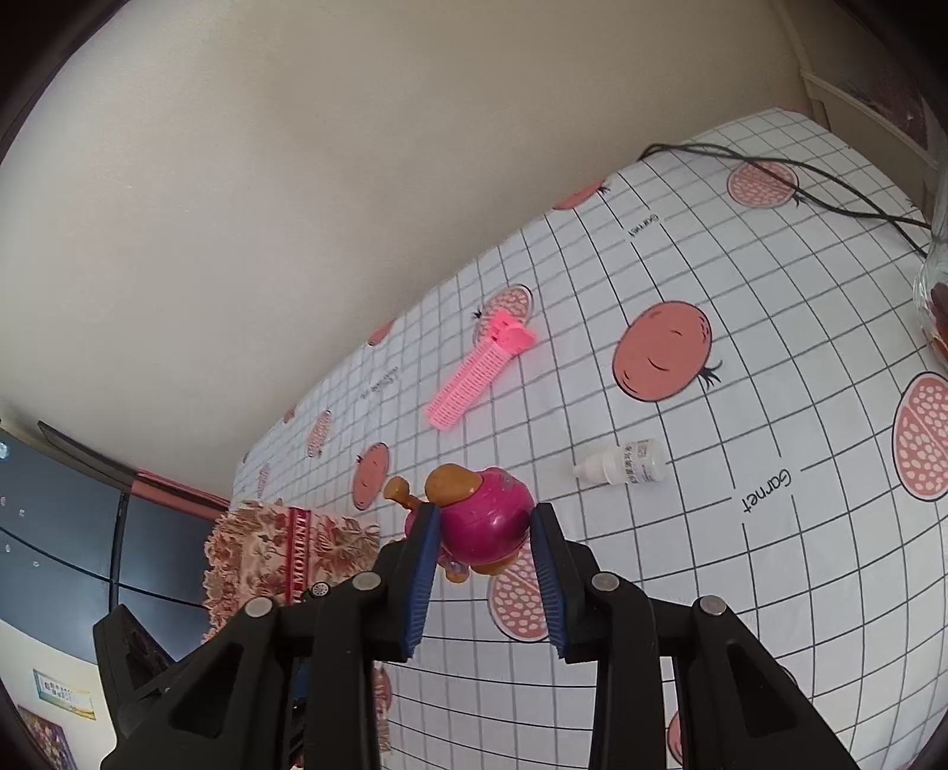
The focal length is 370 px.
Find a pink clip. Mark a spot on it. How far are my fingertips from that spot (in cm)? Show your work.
Where the fingertips would meet: pixel (484, 518), depth ≈ 12.9 cm
Pink clip: pixel (508, 338), depth ≈ 26.2 cm
Ahead = object depth − fingertip depth = 26.2 − 12.9 = 13.3 cm
Right of the fingertips ≈ 1.9 cm
Down from the fingertips ≈ -9.5 cm
Distance = √(ahead² + right² + down²) = √(13.3² + 1.9² + (-9.5)²) = 16.5 cm
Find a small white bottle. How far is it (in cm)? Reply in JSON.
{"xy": [637, 461], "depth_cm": 16.9}
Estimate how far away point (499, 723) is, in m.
0.175
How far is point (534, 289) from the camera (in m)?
0.294
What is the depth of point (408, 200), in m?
0.361
